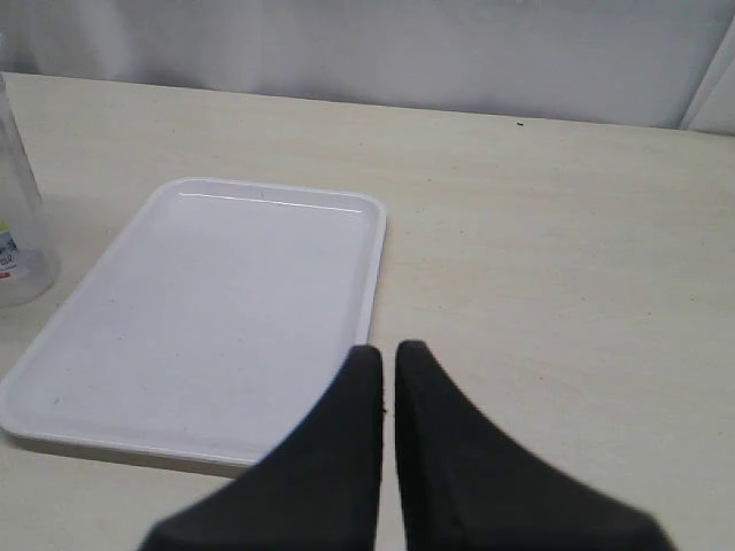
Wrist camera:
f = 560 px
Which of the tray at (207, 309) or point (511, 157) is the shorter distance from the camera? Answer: I'd say the tray at (207, 309).
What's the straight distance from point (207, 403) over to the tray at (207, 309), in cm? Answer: It's about 8.2 centimeters.
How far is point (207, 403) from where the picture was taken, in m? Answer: Close to 0.339 meters.
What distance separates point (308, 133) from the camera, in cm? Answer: I'd estimate 63.2 centimeters.
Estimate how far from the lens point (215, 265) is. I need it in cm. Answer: Point (215, 265) sits about 43.8 centimeters away.
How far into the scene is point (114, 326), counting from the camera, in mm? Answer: Somewhere near 384 millimeters.
